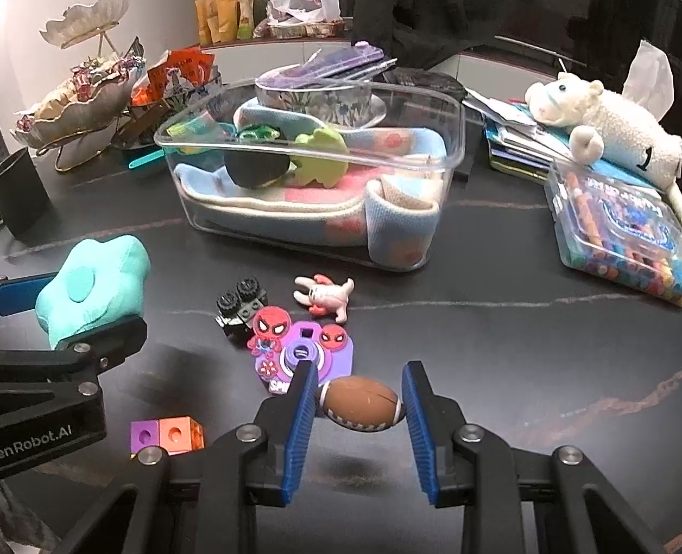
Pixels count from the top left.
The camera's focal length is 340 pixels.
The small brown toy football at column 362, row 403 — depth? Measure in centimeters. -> I'd estimate 10.3 cm.
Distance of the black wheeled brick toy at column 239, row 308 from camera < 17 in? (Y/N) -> Y.
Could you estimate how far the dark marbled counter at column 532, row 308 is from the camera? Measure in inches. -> The camera is 8.7 in from the dark marbled counter at column 532, row 308.
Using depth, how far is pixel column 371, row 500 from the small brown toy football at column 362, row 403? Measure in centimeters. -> Estimated: 8.5 cm.
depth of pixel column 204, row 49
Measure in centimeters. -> Depth: 119.2 cm.
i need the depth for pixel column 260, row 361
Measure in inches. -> Somewhere near 7.1 in.
